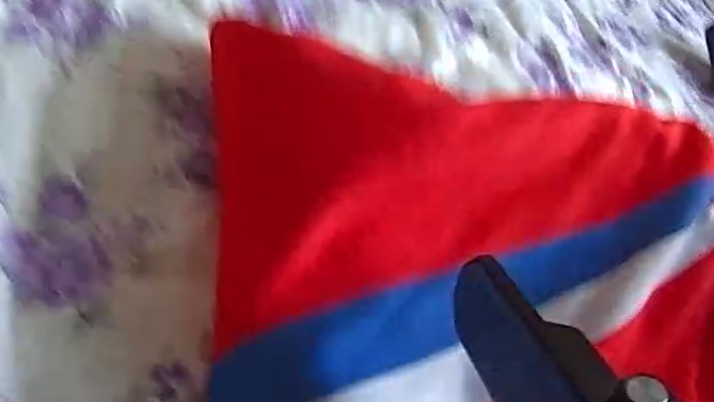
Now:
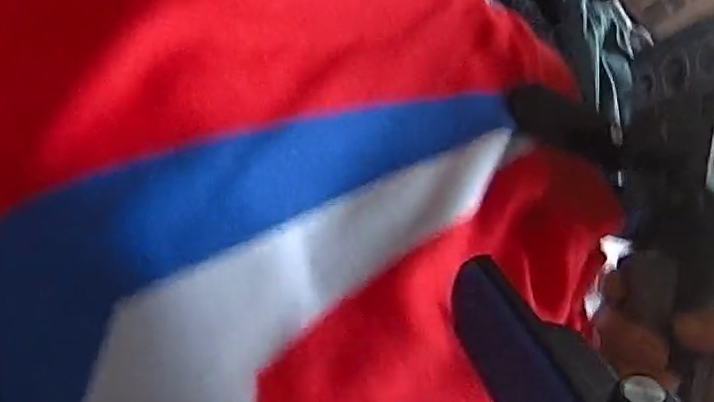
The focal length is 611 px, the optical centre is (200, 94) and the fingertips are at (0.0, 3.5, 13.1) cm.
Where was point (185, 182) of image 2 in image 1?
[365, 320]
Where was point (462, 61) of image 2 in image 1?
[629, 185]
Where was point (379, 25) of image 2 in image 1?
[538, 172]
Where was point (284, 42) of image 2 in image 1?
[449, 203]
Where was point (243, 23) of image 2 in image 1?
[414, 192]
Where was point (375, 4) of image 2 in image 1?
[534, 155]
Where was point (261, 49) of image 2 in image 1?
[430, 211]
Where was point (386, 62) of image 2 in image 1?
[547, 203]
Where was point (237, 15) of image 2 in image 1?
[409, 187]
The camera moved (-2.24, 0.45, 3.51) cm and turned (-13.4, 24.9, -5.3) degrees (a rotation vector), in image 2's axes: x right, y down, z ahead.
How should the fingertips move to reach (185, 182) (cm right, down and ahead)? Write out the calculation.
Match in image 1: (365, 320)
Lens distortion: too large to triangulate
Depth ≈ 9.7 cm
Right of the camera = (x - centre x) * depth / focal length = (185 - 200) * 9.7 / 611 = -0.2 cm
Down from the camera = (y - centre y) * depth / focal length = (182 - 94) * 9.7 / 611 = 1.4 cm
Offset = (right, down, depth) - fingertips = (-0.2, 1.4, 9.7) - (0.0, 3.5, 13.1) = (-0.2, -2.1, -3.4) cm
Between the fingers? no
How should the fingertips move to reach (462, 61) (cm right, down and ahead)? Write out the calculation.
Match in image 1: (629, 185)
Lens distortion: too large to triangulate
Depth ≈ 16.7 cm
Right of the camera ≈ 7.7 cm
Down from the camera ≈ -1.0 cm
Offset = (right, down, depth) - fingertips = (7.7, -1.0, 16.7) - (0.0, 3.5, 13.1) = (7.7, -4.5, 3.6) cm
Between the fingers? no
